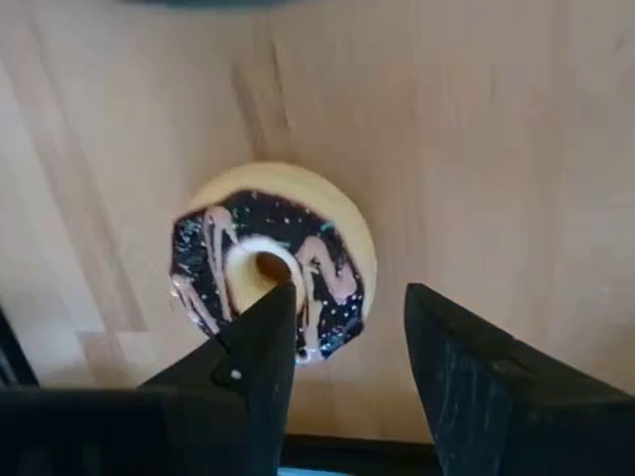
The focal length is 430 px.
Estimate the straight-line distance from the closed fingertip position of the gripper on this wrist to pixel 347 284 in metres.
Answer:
0.037

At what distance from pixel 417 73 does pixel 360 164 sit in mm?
37

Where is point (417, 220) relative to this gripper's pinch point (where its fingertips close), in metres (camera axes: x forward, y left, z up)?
(0.056, -0.028, 0.026)

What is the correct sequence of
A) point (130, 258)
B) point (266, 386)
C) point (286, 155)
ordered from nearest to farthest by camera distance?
point (266, 386)
point (286, 155)
point (130, 258)

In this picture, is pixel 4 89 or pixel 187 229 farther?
pixel 4 89

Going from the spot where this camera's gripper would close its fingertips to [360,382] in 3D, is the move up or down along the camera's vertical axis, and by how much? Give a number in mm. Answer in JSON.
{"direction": "down", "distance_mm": 51}

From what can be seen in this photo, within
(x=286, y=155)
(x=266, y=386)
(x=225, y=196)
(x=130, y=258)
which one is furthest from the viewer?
(x=130, y=258)

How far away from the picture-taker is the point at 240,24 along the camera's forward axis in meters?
0.148

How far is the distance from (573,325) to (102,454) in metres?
0.183

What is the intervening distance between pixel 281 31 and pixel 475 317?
4.51 inches

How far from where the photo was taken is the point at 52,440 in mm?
33

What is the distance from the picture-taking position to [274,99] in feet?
0.512

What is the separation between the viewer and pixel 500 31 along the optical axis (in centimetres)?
13.2

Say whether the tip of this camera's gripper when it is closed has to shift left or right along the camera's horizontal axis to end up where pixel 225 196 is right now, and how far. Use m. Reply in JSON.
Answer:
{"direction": "left", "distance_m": 0.040}

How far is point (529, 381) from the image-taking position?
62 mm

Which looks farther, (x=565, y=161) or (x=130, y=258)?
(x=130, y=258)

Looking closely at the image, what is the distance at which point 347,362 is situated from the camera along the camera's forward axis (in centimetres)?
20.3

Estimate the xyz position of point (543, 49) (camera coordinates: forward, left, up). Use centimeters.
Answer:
(13.2, -7.0, 5.8)

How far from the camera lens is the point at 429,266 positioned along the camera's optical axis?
0.566 feet

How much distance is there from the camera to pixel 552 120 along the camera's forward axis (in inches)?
5.52

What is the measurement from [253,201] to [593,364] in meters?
0.152

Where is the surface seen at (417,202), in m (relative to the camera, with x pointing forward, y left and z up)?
(0.162, -0.038, 0.013)

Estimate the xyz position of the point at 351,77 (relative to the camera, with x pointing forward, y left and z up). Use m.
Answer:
(0.148, -0.012, 0.055)

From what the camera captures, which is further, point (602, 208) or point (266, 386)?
point (602, 208)

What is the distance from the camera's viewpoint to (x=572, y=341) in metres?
0.173

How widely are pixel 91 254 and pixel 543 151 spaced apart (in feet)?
0.652

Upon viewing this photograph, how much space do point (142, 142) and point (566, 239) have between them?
0.170 meters
